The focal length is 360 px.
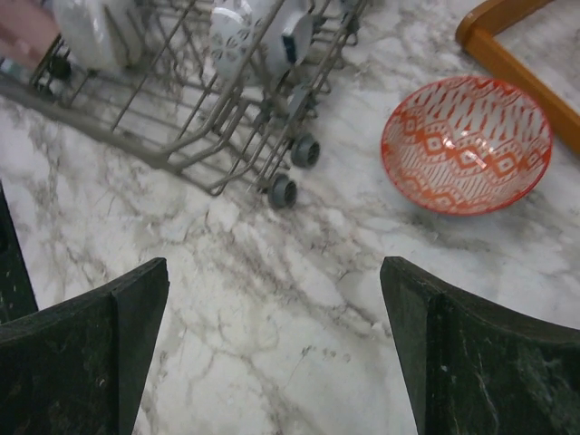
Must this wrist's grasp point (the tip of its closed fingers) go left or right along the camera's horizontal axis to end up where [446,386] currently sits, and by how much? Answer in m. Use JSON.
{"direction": "right", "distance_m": 0.047}

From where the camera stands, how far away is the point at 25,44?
43.8 centimetres

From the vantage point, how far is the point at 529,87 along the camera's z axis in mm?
294

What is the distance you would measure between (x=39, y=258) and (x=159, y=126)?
0.233 m

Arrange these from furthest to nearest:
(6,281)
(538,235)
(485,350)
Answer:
(6,281), (538,235), (485,350)

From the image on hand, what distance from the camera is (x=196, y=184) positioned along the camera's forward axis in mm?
406

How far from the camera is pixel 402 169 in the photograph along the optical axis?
1.011 feet

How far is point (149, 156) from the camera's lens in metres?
0.232

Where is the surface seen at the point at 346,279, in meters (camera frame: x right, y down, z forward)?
(0.049, 0.054, 0.320)

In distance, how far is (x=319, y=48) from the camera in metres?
0.417

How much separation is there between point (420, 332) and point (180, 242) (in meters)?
0.328

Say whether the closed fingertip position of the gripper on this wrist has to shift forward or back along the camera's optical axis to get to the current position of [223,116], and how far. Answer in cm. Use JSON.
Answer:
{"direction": "forward", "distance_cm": 7.9}

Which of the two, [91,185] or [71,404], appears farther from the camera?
[91,185]

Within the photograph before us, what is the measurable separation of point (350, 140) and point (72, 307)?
1.031 feet

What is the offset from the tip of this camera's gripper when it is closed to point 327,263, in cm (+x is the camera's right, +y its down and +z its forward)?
(4.0, 2.2, 18.2)

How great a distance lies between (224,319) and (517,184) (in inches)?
10.90

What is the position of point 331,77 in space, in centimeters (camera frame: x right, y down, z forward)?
(4.4, -15.8, 39.7)

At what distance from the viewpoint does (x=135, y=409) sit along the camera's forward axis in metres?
0.116

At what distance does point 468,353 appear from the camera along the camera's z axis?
81 millimetres

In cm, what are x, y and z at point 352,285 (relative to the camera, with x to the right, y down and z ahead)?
(5.4, 5.8, 31.7)

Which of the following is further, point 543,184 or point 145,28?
point 145,28

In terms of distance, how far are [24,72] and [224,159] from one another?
1.196 feet

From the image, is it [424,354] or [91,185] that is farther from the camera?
[91,185]

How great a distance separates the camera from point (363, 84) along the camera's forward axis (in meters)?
0.381

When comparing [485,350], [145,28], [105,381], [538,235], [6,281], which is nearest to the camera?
[485,350]

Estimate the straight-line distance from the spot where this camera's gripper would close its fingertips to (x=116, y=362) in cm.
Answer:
6.8

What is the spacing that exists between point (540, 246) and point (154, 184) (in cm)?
40.1
